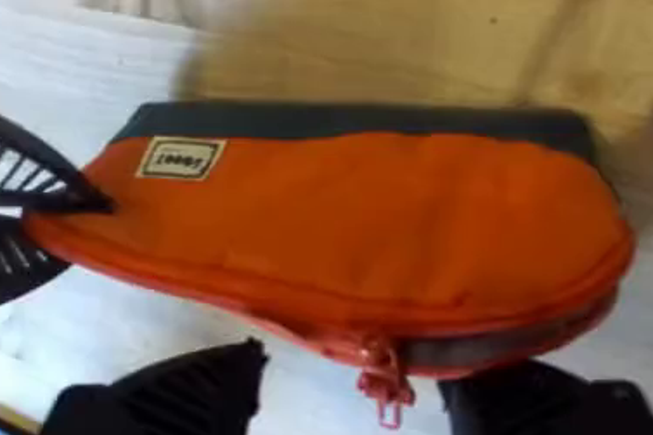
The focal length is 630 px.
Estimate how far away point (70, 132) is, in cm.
34.3
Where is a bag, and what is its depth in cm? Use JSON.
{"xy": [409, 233], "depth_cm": 19.0}
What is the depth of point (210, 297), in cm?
19.9
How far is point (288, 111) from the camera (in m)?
0.26
